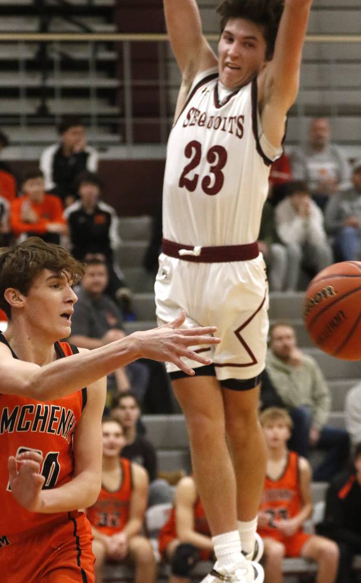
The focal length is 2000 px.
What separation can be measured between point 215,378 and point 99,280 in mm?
8210

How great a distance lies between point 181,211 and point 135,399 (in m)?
6.91

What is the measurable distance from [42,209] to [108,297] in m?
1.46

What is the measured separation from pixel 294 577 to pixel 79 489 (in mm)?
8335

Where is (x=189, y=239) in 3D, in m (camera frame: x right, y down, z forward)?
(0.04, -0.22, 8.30)

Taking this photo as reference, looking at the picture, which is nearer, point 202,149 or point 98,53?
point 202,149

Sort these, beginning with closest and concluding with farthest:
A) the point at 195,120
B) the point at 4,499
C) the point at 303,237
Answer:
the point at 4,499 → the point at 195,120 → the point at 303,237

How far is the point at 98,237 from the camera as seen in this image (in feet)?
60.2

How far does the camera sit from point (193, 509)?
14155mm

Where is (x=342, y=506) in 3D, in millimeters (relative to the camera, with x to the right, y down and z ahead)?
(1211, 1611, 14936)

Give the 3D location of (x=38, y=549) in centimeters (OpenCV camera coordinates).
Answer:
(-50, 91, 705)

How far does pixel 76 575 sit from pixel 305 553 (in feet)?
25.3

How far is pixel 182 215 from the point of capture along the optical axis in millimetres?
8304

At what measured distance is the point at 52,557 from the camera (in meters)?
7.04

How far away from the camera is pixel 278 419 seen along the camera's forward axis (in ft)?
48.4

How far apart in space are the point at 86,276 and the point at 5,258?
932 cm

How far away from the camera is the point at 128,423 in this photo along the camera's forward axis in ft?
49.5

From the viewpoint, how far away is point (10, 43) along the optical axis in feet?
79.9

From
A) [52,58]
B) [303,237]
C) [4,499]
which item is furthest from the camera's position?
[52,58]

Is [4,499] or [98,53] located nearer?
[4,499]

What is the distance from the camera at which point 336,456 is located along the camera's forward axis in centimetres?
1654

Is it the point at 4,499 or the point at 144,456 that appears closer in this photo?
the point at 4,499

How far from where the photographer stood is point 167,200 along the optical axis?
27.4 ft
